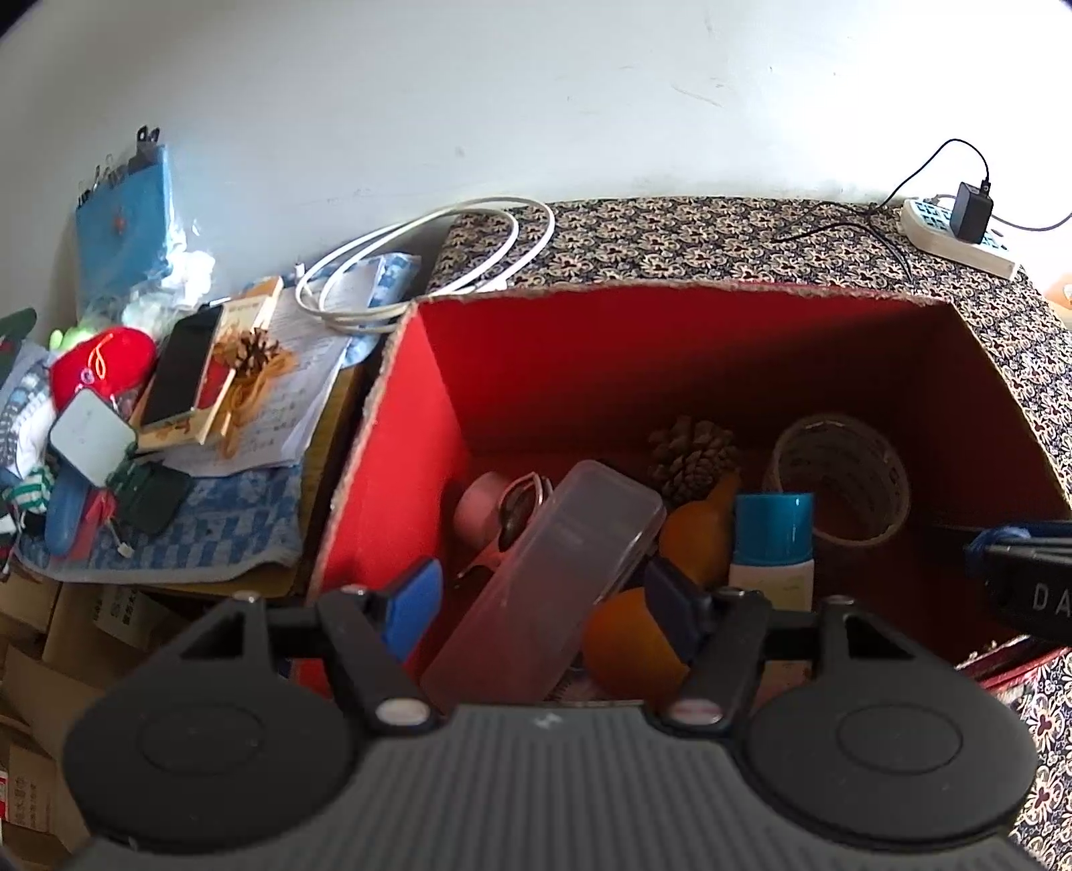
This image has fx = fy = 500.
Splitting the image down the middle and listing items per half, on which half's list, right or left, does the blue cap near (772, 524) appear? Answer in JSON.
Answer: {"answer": "right"}
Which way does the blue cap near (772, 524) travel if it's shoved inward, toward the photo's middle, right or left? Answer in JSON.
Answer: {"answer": "left"}
